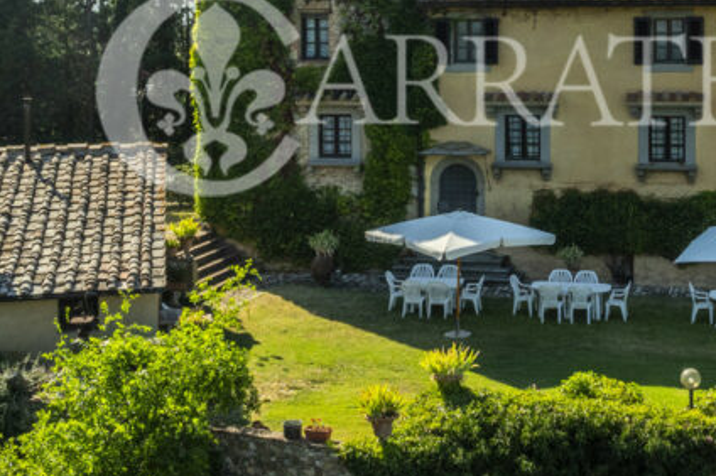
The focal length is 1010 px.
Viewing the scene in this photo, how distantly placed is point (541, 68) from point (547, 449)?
44.6ft

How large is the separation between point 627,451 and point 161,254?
826 cm

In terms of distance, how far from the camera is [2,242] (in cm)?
1699

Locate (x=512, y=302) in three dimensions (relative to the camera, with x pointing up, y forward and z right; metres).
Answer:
(-1.42, 22.10, 3.38)

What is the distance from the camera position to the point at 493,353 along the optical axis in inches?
702

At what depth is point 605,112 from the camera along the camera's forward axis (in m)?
23.2

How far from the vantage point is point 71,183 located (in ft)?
61.5

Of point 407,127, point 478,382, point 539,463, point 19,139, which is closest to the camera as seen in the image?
point 539,463

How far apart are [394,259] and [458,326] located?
228 inches

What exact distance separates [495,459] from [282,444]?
2535mm

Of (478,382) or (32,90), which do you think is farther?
(32,90)

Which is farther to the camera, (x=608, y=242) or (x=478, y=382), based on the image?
(x=608, y=242)

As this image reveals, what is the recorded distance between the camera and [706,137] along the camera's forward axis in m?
22.4

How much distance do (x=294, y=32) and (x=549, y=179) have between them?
292 inches

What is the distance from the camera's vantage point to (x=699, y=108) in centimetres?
2232

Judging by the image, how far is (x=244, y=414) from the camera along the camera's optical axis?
44.1ft

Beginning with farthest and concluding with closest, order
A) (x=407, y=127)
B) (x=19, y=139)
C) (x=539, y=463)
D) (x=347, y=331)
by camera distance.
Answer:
(x=19, y=139) > (x=407, y=127) > (x=347, y=331) > (x=539, y=463)

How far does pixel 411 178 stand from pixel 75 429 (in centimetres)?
1379

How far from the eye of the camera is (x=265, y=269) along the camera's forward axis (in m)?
26.5

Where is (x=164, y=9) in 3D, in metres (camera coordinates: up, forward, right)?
(9.47, 42.69, -7.84)

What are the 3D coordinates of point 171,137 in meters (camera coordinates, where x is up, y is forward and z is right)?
(3.86, 39.60, -6.90)

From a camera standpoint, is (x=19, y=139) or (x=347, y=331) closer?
(x=347, y=331)

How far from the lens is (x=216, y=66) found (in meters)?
26.2
